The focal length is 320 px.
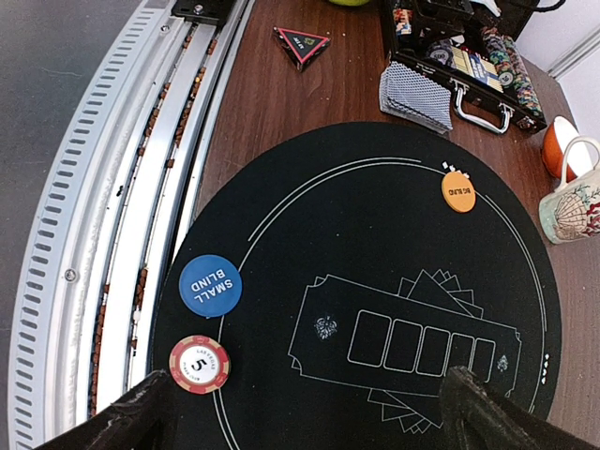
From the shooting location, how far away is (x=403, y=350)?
261mm

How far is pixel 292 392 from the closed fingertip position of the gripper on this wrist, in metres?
0.158

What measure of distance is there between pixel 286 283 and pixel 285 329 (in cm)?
3.7

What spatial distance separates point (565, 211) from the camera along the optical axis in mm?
322

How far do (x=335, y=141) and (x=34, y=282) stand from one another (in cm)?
30.4

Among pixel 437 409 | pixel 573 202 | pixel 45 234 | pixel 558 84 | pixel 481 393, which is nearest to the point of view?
pixel 481 393

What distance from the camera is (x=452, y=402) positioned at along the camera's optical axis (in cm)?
8.5

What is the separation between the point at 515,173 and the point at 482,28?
28.0 cm

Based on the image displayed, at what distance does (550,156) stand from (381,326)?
0.383m

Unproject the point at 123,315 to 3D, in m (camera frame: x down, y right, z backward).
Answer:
(0.071, -0.140, -0.212)

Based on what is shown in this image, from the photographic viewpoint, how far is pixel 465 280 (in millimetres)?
300

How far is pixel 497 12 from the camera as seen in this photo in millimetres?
293

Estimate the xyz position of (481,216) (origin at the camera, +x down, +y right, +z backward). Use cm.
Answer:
(-0.8, 20.5, -33.0)

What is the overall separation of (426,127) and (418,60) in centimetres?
8.6

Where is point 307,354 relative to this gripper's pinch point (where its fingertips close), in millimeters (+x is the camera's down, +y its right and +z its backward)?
(50, 0, -148)

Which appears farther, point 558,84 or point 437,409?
point 558,84

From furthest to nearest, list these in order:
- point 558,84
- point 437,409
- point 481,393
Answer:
1. point 558,84
2. point 437,409
3. point 481,393

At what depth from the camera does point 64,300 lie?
19.9 cm

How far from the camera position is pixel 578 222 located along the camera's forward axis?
1.002ft

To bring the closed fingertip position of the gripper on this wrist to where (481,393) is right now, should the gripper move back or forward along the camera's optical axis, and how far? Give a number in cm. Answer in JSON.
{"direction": "back", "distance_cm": 2.1}

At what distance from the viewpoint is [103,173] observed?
0.235 m

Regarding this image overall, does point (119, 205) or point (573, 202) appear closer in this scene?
point (119, 205)

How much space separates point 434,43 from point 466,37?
16.9cm

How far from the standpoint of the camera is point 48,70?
0.241 metres

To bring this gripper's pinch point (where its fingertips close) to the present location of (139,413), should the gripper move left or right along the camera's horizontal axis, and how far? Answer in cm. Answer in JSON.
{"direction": "left", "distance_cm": 4.8}

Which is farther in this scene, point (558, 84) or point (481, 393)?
point (558, 84)

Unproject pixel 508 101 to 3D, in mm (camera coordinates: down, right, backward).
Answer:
(-175, 294, -372)
